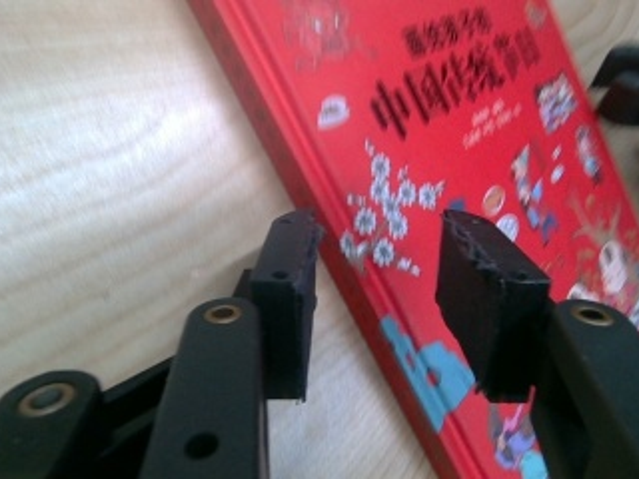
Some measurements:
quick check: point 502,102 or point 300,172 closer to cam?
A. point 502,102
B. point 300,172

B

quick check: point 264,132 or the red book @ 472,130 closer to cam?
A. the red book @ 472,130
B. point 264,132

B

quick check: point 432,388 or point 146,416 closer to cam?
A. point 432,388
B. point 146,416

B

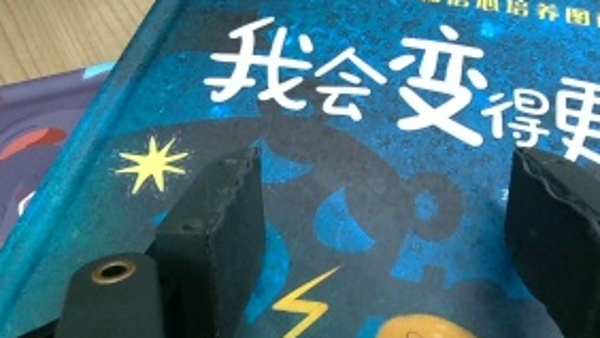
quick check: the blue cover @ 452,92 or point 203,247 closer to cam?
A. point 203,247
B. the blue cover @ 452,92

A

quick check: point 581,64 or point 543,190 closer to cam?
A. point 581,64
B. point 543,190

B

